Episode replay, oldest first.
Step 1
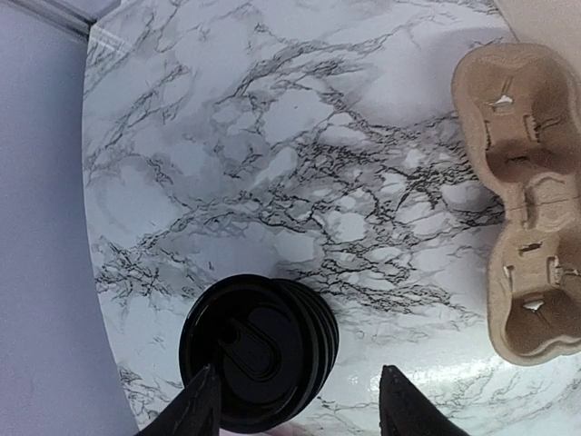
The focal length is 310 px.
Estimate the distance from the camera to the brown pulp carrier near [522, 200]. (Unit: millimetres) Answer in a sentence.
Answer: From the viewpoint of this photo, the brown pulp carrier near [522, 200] is 152mm away.
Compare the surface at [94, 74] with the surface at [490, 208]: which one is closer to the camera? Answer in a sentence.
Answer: When the surface at [94, 74] and the surface at [490, 208] are compared by distance to the camera, the closer is the surface at [490, 208].
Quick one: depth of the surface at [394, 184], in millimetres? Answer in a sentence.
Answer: Seen from the camera, the surface at [394, 184] lies at a depth of 212mm.
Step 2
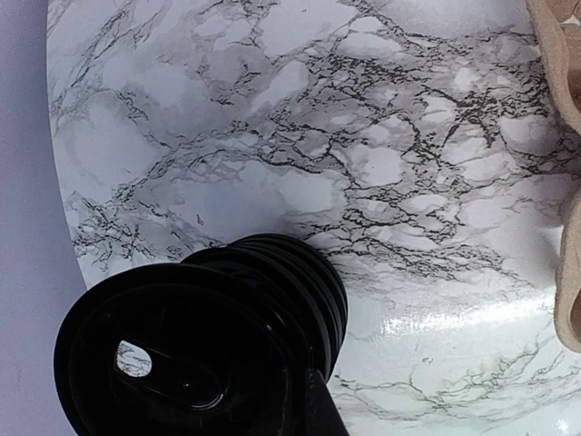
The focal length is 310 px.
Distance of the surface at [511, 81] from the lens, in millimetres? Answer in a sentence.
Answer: From the viewpoint of this photo, the surface at [511, 81] is 127mm away.
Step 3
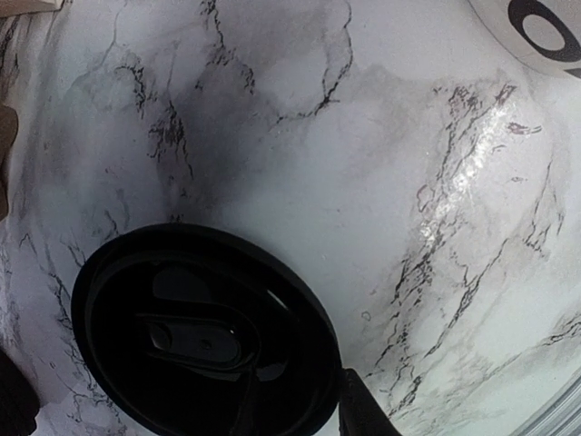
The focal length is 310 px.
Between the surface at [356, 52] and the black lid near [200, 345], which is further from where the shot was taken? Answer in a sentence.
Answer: Of the black lid near [200, 345] and the surface at [356, 52], the one farther from the camera is the black lid near [200, 345].
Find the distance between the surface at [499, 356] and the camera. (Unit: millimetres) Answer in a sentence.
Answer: The depth of the surface at [499, 356] is 89mm.
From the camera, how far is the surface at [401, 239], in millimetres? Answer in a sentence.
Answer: The distance between the lens and the surface at [401, 239] is 84mm.
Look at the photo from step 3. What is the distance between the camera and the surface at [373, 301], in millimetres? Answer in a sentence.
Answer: Along the camera's viewing axis, the surface at [373, 301] is 91mm out.
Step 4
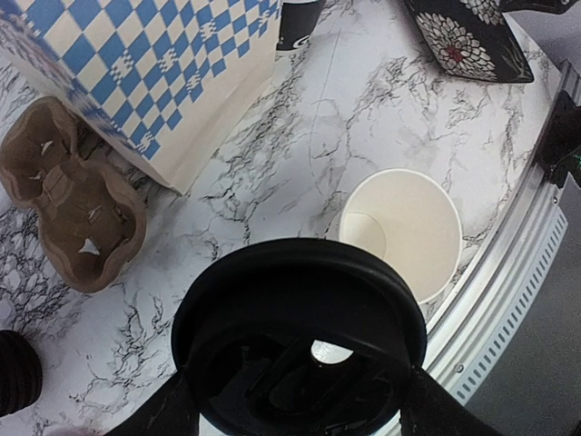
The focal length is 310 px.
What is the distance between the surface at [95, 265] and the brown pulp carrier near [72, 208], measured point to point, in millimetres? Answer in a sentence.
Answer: The distance separating the surface at [95, 265] and the brown pulp carrier near [72, 208] is roughly 58mm.
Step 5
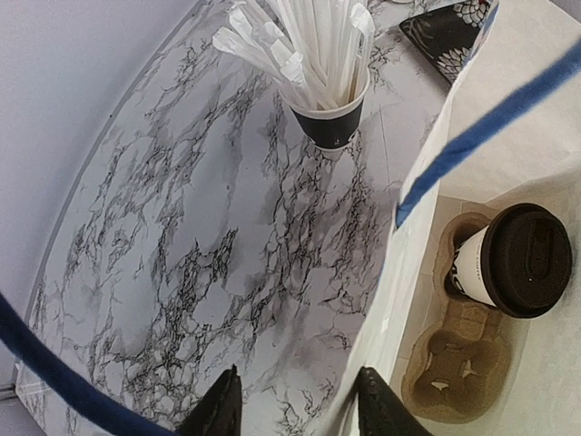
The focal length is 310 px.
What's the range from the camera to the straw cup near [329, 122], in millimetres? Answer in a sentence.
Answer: The z-distance from the camera to the straw cup near [329, 122] is 283mm.
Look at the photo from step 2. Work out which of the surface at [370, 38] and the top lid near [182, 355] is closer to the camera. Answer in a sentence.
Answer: Of the surface at [370, 38] and the top lid near [182, 355], the lower depth value goes to the top lid near [182, 355].
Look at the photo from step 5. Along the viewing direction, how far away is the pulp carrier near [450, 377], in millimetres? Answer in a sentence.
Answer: In camera coordinates, the pulp carrier near [450, 377] has a depth of 270mm.
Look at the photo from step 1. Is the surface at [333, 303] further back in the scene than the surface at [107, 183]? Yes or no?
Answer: no
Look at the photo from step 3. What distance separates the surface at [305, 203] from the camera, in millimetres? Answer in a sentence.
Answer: Looking through the camera, the surface at [305, 203] is about 85mm away.
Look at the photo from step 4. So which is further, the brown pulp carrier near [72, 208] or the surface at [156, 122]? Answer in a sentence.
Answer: Comparing the surface at [156, 122] and the brown pulp carrier near [72, 208], the more distant object is the brown pulp carrier near [72, 208].
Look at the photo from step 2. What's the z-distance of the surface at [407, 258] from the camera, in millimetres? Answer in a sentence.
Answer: The surface at [407, 258] sits 167mm from the camera.
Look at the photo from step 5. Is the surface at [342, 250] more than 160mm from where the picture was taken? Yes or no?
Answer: yes
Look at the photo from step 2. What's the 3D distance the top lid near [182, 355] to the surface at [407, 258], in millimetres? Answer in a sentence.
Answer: The actual distance between the top lid near [182, 355] and the surface at [407, 258] is close to 130mm.
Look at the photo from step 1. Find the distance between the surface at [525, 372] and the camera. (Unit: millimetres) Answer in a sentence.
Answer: The camera sees the surface at [525, 372] at a depth of 182mm.
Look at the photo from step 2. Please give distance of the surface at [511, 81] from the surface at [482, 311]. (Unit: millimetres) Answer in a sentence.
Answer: A straight line from the surface at [511, 81] to the surface at [482, 311] would be 136mm long.
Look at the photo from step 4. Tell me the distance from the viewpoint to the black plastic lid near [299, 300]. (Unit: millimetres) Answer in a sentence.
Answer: Seen from the camera, the black plastic lid near [299, 300] lies at a depth of 74mm.
